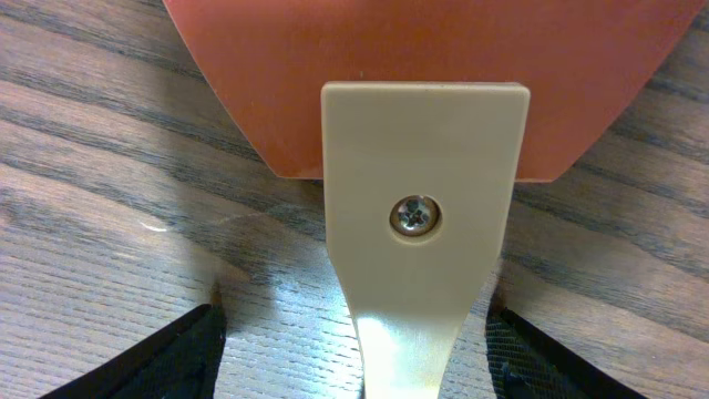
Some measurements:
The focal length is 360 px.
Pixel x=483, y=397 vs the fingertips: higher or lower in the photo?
Lower
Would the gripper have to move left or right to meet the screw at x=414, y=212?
Right
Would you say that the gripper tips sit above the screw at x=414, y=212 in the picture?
No
